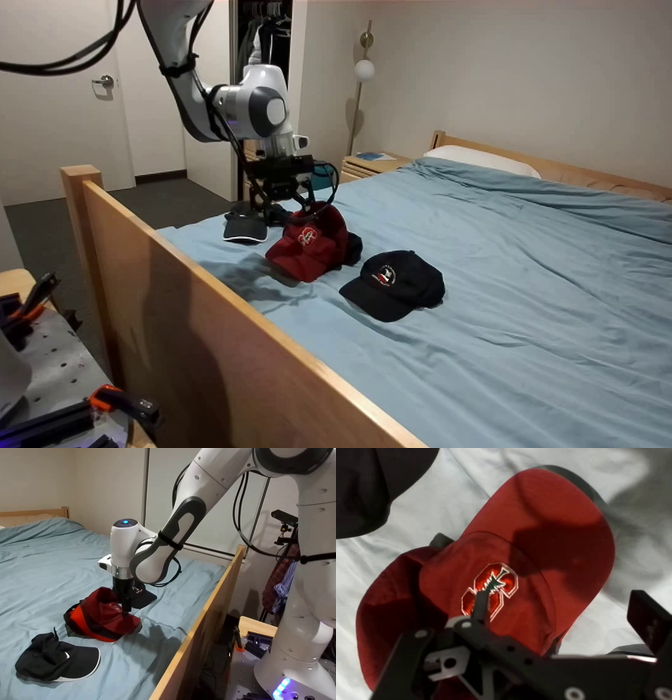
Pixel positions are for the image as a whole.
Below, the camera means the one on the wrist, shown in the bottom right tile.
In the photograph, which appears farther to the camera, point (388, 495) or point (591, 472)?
point (388, 495)

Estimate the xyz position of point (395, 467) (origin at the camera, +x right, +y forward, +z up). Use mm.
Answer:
(-111, 269, 110)

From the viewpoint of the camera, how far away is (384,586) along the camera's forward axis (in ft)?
0.74

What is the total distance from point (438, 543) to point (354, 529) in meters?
0.09

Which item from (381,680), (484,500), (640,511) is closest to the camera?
(381,680)

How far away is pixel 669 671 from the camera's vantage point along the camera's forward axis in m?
0.08

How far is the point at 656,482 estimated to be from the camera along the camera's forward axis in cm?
23.0

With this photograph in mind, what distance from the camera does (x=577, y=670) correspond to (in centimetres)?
8.8

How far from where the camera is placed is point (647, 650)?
279 mm

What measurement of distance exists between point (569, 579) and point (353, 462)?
230mm

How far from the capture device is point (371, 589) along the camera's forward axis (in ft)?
0.73

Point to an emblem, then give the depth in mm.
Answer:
[483,576], 221 mm

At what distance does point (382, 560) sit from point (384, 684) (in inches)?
11.29

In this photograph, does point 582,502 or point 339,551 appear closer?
point 582,502

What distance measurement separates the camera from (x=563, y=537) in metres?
0.21

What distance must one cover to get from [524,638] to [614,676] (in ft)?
0.43

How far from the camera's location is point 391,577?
230 mm

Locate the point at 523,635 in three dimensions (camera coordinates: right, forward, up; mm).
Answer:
(17, 214, -52)
